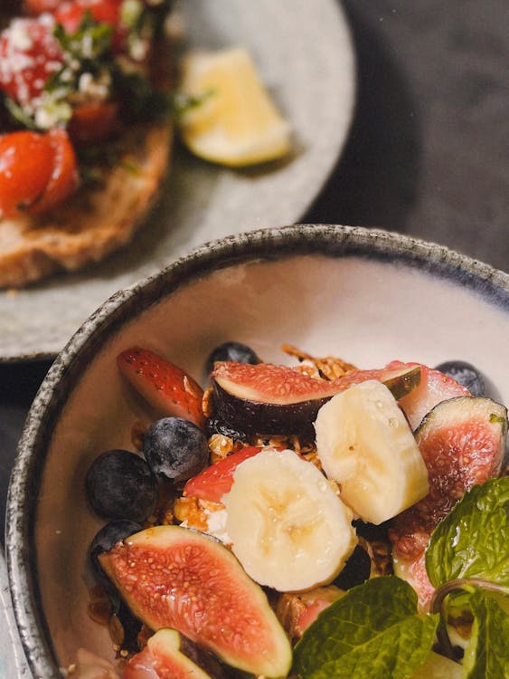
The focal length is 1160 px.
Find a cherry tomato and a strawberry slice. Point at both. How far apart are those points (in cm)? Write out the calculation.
Cherry tomato: pixel (59, 173), depth ≈ 37.9 cm
Strawberry slice: pixel (163, 385), depth ≈ 27.5 cm
Difference across the image ≈ 7.8 cm
Depth difference = 37.9 − 27.5 = 10.4 cm
Straight-line distance = √(difference across the image² + depth difference²) = √(7.8² + 10.4²) = 13.0 cm
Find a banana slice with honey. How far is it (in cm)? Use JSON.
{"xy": [287, 521], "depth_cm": 24.9}
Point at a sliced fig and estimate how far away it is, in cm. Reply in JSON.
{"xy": [289, 394], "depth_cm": 26.7}
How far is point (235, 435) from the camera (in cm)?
27.5
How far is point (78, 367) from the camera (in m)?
0.264
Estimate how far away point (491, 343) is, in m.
0.286
